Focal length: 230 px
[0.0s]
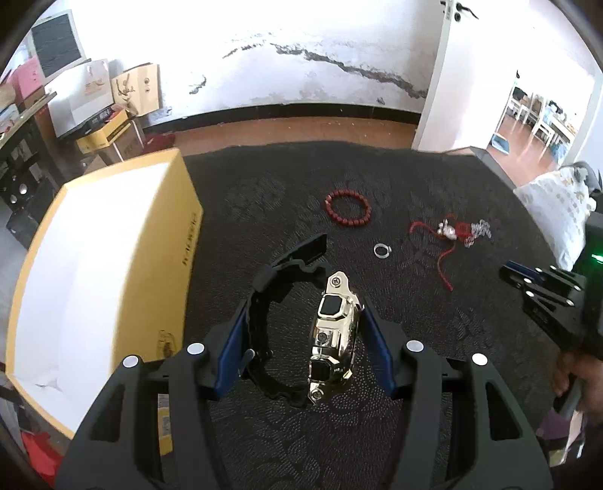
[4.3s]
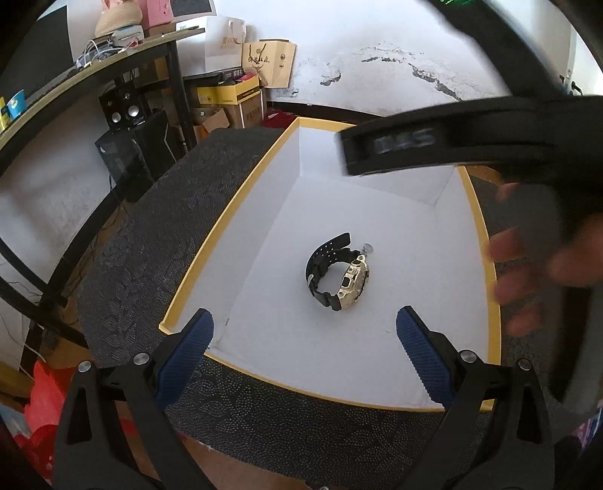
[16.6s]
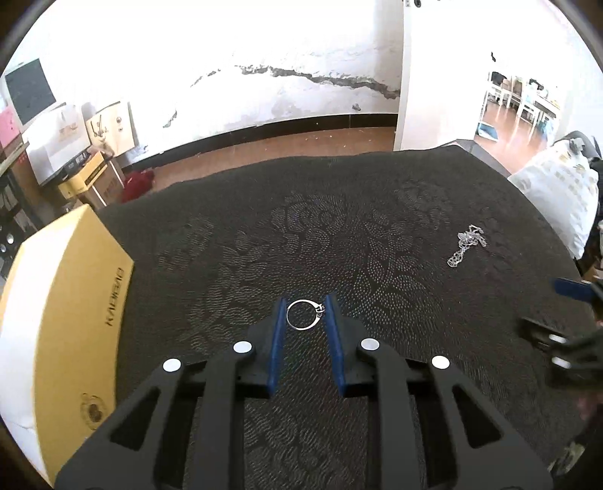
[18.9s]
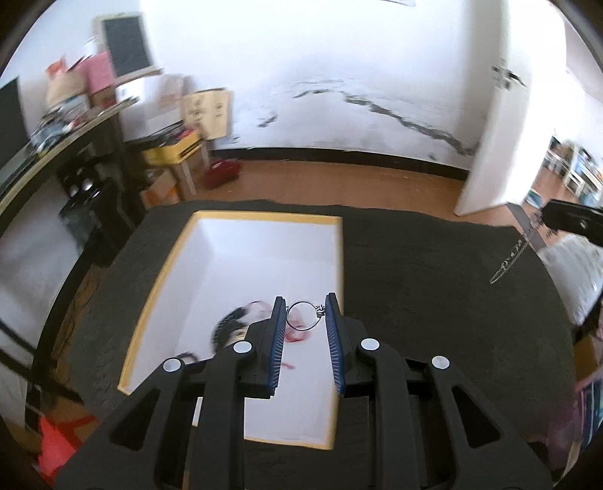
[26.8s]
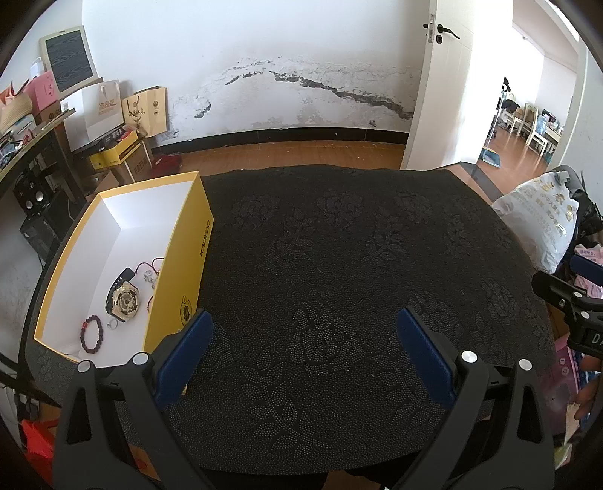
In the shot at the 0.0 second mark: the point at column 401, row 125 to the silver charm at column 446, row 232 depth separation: 114.5 cm
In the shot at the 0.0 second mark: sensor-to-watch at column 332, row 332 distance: 8.4 cm
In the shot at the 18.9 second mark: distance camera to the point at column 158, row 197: 100.9 cm
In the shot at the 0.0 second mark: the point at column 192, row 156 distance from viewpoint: 39.7 cm
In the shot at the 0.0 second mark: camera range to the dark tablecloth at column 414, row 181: 35.9 cm
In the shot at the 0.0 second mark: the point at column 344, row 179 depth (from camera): 35.1 cm
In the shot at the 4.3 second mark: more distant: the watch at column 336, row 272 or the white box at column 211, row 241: The watch
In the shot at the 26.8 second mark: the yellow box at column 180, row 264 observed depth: 25.5 cm
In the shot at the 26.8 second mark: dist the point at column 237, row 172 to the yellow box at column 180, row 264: 32.7 cm
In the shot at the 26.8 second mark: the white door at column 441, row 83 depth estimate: 84.7 cm
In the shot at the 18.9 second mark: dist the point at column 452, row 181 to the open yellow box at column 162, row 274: 193.6 cm
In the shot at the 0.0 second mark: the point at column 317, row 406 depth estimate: 17.7 cm
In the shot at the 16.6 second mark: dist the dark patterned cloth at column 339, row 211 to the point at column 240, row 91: 130.3 cm
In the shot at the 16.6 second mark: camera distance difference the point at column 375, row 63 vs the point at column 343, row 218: 82.2 cm
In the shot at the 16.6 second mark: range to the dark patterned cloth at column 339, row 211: 27.9 cm
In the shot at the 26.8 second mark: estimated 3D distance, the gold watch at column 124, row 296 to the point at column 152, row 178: 134.7 cm
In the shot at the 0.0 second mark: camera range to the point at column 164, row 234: 19.2 cm
